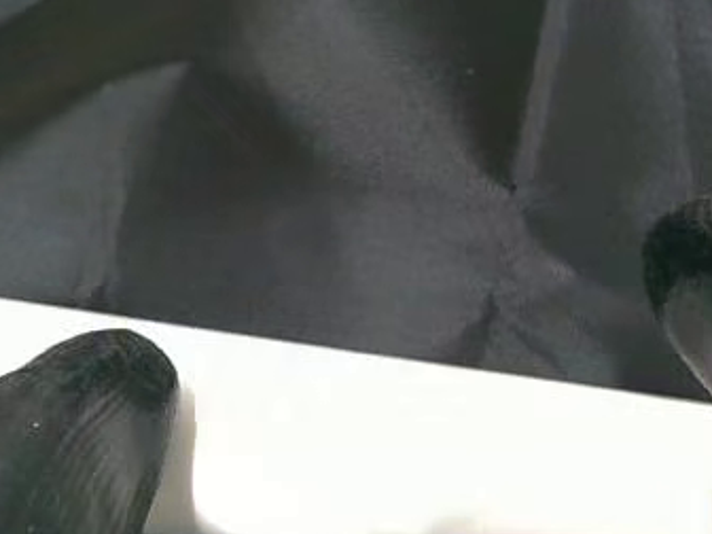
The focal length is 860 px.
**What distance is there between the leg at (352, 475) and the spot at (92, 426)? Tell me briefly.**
Around 4 cm.

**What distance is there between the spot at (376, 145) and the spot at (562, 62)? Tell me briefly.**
Around 5 cm.

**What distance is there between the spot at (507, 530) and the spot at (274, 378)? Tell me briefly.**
Around 4 cm.

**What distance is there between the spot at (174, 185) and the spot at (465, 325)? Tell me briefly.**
Around 6 cm.

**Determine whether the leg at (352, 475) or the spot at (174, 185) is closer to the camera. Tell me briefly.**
The leg at (352, 475) is closest.

